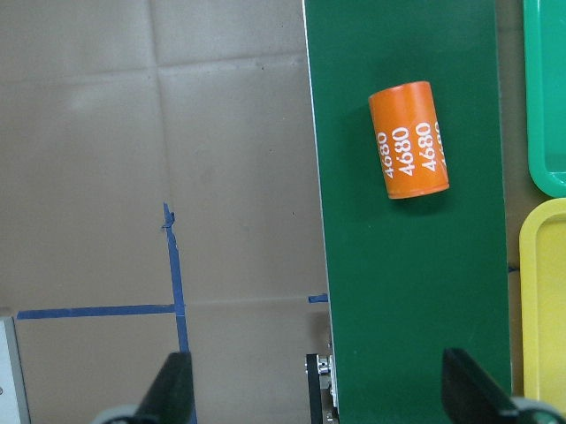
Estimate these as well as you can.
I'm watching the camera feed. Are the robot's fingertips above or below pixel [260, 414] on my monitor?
Above.
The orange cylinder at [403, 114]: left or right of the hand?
Right.
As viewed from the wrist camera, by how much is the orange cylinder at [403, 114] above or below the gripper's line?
11.7 cm up.
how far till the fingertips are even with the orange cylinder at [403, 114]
Roughly 15.2 cm.
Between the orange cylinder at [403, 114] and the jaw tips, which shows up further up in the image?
The orange cylinder at [403, 114].
